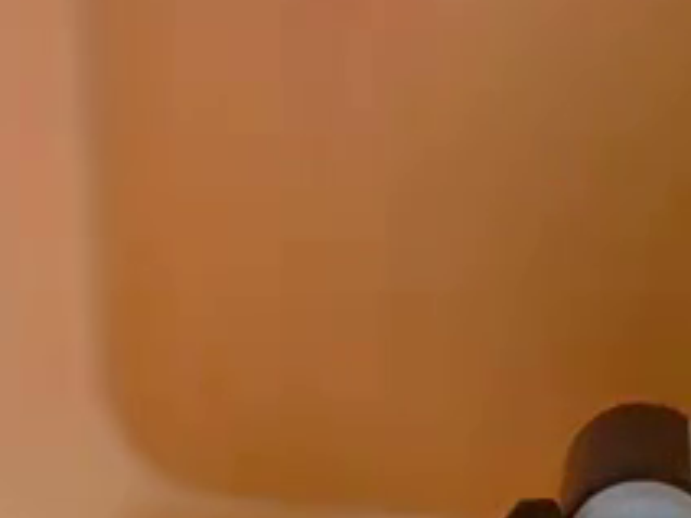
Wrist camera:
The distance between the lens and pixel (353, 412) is 14 cm.
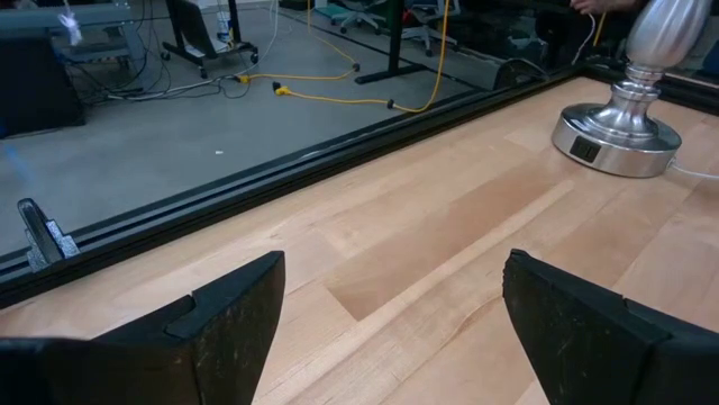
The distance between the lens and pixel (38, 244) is 25 cm.
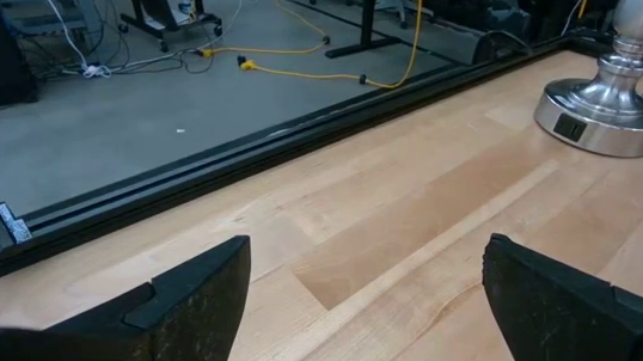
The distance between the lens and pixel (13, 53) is 195 cm.
